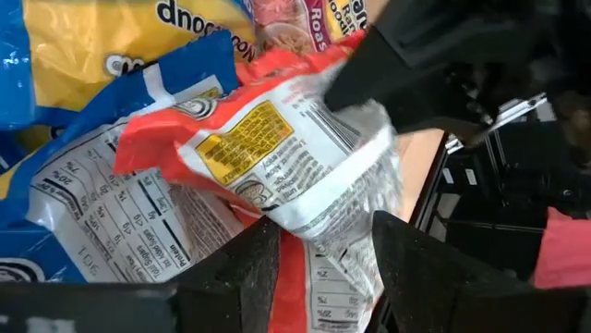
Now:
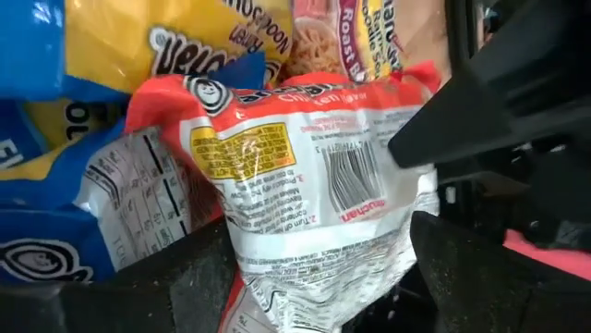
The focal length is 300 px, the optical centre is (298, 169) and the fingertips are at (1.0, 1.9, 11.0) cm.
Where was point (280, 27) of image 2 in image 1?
[241, 37]
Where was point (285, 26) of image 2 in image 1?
[246, 35]
